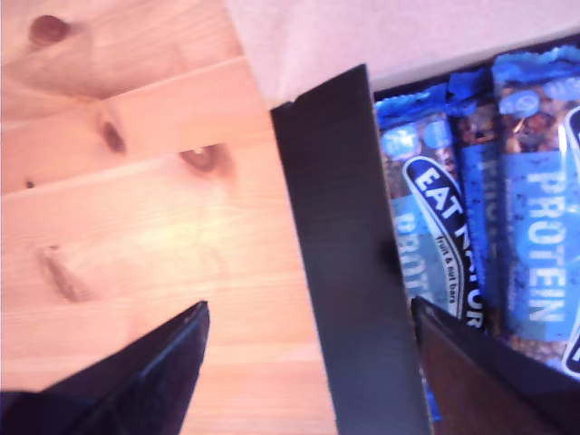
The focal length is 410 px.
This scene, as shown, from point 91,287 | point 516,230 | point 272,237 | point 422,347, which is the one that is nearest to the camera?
point 422,347

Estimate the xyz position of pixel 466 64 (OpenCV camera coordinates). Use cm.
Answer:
(6.1, -5.7, 14.9)

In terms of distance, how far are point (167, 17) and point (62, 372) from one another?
0.939 ft

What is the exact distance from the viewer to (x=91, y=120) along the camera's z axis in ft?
0.972

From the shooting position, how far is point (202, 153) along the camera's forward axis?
0.269m

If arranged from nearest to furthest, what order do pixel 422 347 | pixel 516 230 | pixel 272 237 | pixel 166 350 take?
pixel 166 350 < pixel 422 347 < pixel 516 230 < pixel 272 237

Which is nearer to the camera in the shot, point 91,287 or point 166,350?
point 166,350

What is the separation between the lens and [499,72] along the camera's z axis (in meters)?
0.149

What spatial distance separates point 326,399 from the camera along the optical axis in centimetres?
26.2

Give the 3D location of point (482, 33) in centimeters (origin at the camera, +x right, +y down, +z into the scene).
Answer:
(6.1, -6.2, 13.5)

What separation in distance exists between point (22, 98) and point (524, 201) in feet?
1.145

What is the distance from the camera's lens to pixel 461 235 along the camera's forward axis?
0.161 m

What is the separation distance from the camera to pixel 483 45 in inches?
5.48

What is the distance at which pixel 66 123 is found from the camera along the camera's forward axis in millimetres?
304

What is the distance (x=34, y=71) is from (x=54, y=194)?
9.3cm

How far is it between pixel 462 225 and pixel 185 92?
0.634 feet

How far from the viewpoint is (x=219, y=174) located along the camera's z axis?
26.7cm

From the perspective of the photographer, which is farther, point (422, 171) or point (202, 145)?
point (202, 145)

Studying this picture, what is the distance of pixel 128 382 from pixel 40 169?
0.295 meters

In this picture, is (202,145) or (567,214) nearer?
(567,214)

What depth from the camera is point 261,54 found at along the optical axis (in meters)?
0.149

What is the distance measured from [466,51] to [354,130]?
45 millimetres

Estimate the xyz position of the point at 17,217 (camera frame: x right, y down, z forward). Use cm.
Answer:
(-22.5, -0.4, 33.3)
